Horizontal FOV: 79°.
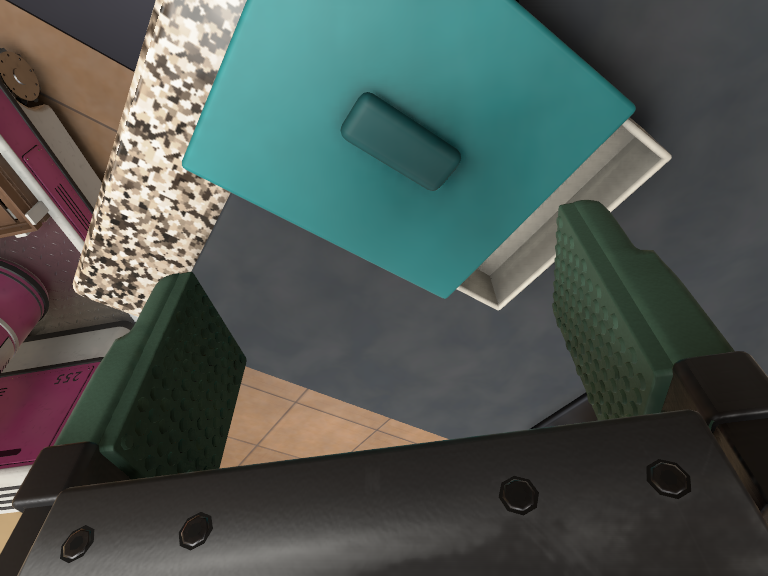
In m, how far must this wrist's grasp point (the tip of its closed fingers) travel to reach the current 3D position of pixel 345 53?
0.118

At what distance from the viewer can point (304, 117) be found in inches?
8.32

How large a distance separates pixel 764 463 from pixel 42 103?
151.1cm

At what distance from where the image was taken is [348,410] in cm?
207.8

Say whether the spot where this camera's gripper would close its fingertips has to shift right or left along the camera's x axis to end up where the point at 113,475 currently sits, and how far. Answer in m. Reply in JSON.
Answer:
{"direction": "left", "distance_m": 0.051}

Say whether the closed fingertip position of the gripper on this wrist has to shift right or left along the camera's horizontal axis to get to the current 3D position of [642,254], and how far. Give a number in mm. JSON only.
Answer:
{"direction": "right", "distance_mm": 53}

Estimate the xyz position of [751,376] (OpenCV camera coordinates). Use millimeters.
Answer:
(54, 13, 69)

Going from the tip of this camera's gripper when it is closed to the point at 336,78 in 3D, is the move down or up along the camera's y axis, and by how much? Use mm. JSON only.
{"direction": "up", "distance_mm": 91}

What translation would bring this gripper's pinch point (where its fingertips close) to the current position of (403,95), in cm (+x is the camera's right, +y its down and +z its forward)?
(0.9, -8.6, 7.4)

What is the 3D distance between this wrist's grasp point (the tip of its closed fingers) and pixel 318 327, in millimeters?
238

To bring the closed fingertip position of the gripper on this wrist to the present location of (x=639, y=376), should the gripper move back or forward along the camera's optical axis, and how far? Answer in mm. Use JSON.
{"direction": "back", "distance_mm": 51}

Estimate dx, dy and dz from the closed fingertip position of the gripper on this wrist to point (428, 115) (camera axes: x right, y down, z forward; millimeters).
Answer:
(21, -79, 81)

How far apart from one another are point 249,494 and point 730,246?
0.363 meters

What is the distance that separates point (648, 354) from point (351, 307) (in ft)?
0.919

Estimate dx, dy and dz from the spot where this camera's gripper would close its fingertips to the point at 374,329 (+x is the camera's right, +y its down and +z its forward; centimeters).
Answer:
(-0.7, 3.1, 23.4)

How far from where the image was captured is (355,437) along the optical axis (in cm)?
222.7

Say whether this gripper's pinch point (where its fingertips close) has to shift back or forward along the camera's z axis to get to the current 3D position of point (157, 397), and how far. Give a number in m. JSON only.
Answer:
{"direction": "back", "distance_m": 0.031}

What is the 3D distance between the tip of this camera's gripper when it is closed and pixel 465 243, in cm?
13.9

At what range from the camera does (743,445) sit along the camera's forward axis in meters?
0.064

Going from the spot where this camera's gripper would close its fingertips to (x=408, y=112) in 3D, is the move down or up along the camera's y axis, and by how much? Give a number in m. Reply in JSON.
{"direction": "up", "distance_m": 0.080}
